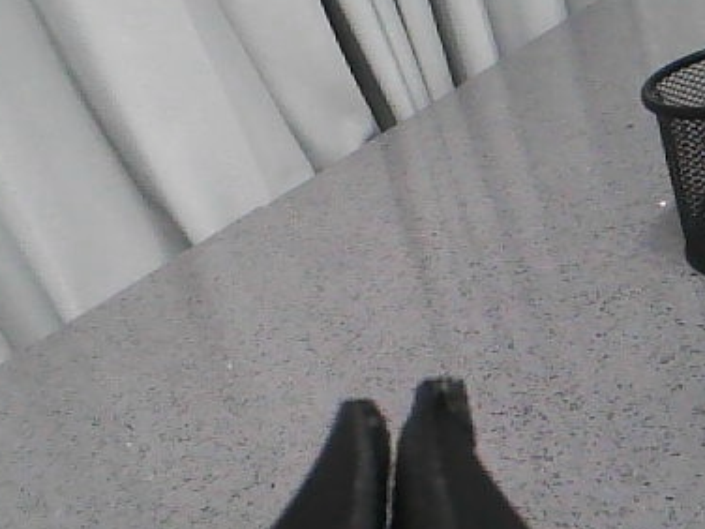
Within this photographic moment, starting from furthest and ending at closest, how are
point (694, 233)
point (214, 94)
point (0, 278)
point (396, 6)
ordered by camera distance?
point (396, 6) > point (214, 94) > point (0, 278) > point (694, 233)

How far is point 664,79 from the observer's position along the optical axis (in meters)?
0.465

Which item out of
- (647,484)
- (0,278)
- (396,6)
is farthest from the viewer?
(396,6)

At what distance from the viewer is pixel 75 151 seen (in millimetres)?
669

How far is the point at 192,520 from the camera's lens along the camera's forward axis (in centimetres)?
43.7

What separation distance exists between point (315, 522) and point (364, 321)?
456 mm

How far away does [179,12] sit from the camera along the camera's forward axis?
687 millimetres

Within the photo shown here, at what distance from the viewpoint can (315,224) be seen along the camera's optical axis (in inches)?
27.12

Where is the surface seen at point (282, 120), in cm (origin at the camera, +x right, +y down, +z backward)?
(-5.9, -12.1, -77.3)

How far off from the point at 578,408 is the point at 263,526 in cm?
14.7

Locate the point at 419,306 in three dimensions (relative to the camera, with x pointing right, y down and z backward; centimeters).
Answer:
(3.8, 2.4, -53.4)

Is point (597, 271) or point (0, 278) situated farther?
point (0, 278)

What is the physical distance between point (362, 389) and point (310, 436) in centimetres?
3.8

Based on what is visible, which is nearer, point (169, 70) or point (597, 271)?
point (597, 271)

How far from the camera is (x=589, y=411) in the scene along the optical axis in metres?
0.406

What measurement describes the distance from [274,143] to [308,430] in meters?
0.353

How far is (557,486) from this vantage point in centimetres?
37.4

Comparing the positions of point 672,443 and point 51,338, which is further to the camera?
point 51,338

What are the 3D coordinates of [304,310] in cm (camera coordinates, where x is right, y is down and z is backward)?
(-3.0, 2.8, -57.9)

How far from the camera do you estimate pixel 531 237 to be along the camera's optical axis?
562 mm

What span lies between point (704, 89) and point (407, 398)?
0.217m

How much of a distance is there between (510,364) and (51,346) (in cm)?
34.9

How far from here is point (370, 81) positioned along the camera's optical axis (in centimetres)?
85.9
